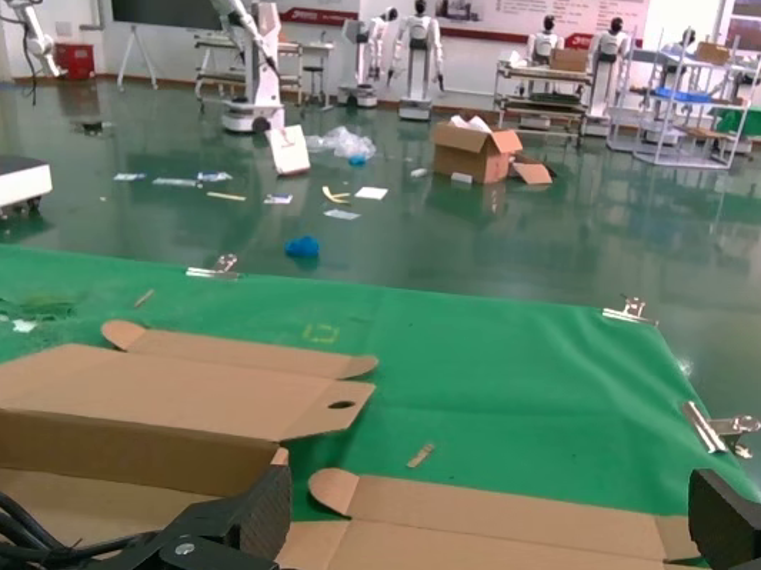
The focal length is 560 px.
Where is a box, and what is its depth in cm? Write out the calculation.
Position in the image: (464, 152)
Edge pixels: (434, 149), (509, 158)
Size in pixels = √((509 − 434)² + (158 − 149)²) = 76 px
Real size ≈ 60.1 cm
Distance = focal length × real size / size in pixels = 560 × 60.1 / 76 = 442.8 cm
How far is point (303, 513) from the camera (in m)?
0.417
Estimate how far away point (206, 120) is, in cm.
569.5
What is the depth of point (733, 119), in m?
6.055
